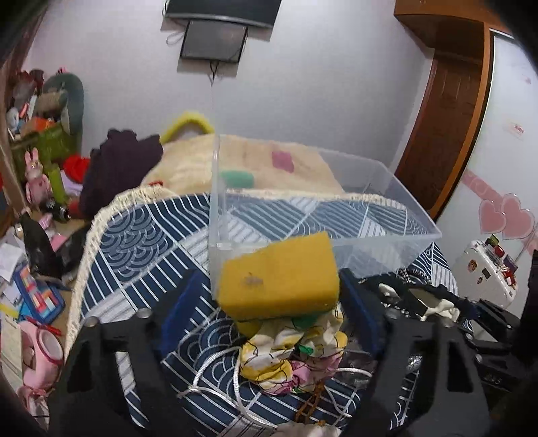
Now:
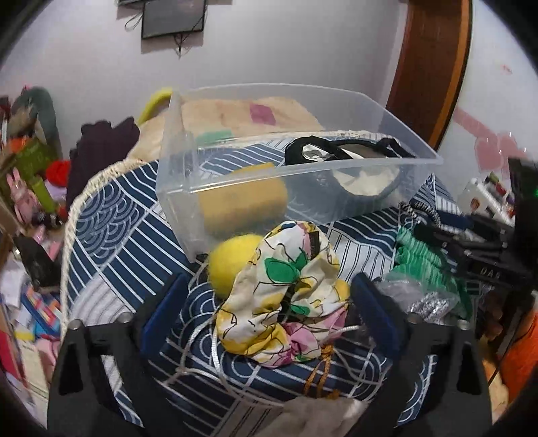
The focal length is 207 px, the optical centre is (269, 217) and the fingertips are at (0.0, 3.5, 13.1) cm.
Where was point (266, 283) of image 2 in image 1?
[290, 327]
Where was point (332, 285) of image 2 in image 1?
[334, 335]
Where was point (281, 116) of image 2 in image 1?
[300, 165]
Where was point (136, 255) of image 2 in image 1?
[161, 282]
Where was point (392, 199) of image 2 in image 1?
[392, 265]
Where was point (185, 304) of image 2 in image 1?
[203, 332]
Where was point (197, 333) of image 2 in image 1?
[212, 360]
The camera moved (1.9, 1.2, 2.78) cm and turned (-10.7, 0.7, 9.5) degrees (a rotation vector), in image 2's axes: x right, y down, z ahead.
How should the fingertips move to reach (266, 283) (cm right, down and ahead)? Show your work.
Same point in image 1: (290, 327)
Lens distortion: too large to triangulate
Estimated depth ~ 9.3 cm
Right of the camera = (x - centre x) * depth / focal length = (266 - 269) * 9.3 / 207 = -0.1 cm
Down from the camera = (y - centre y) * depth / focal length = (283 - 217) * 9.3 / 207 = 3.0 cm
Offset = (right, down, depth) - fingertips = (-0.1, 3.0, 9.3) - (0.0, 3.5, 13.1) = (-0.1, -0.5, -3.8) cm
Between the fingers? maybe
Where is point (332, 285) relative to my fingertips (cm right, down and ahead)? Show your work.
Same point in image 1: (334, 335)
Lens distortion: too large to triangulate
Estimated depth ~ 11.2 cm
Right of the camera ~ 3.7 cm
Down from the camera ~ 4.0 cm
Offset = (right, down, depth) - fingertips = (3.7, 4.0, 11.2) - (0.0, 3.5, 13.1) = (3.7, 0.5, -1.9) cm
Between the fingers? maybe
